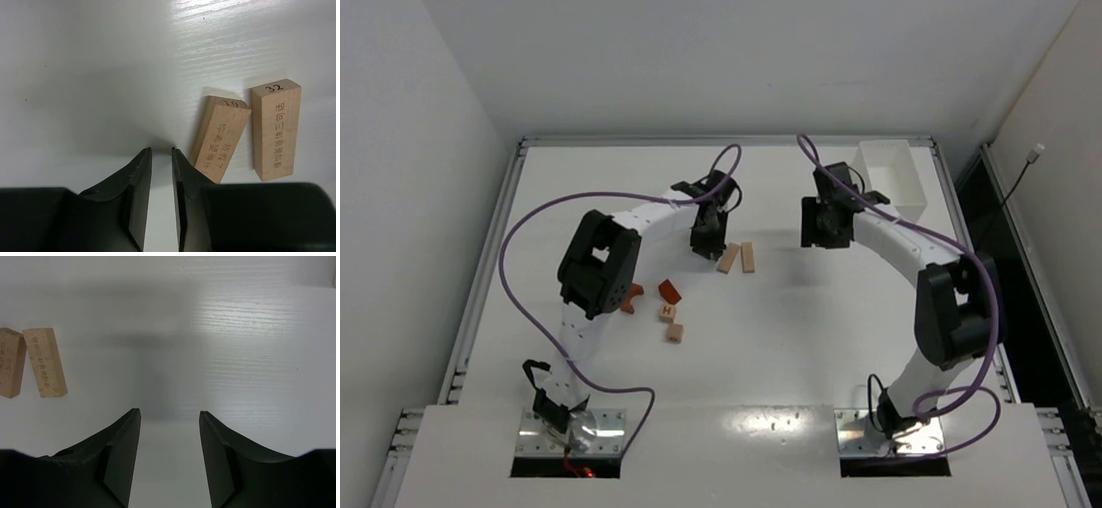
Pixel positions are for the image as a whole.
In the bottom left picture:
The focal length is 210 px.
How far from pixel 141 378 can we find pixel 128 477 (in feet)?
0.431

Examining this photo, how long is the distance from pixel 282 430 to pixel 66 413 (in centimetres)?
25.9

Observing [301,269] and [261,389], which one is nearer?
[301,269]

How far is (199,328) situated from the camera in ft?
0.682

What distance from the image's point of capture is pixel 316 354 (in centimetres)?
20.9

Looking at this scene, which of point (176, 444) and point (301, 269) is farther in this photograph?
point (176, 444)

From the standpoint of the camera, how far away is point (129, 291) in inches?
7.88

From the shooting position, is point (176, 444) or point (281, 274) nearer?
point (281, 274)

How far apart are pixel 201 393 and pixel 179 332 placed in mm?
70

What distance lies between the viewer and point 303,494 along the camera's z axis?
1.46 inches

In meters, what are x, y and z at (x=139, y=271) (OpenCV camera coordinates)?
(-0.031, -0.107, 0.194)

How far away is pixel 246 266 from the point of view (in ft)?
0.615

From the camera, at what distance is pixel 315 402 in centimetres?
22.6

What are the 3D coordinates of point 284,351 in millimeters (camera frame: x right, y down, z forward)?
(115, -34, 210)

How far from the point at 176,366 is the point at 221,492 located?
0.508 feet

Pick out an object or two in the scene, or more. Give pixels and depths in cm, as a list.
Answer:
- planks [44,362]: 21.5 cm

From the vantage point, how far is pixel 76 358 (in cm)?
22.5

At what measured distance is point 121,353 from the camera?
0.725 feet
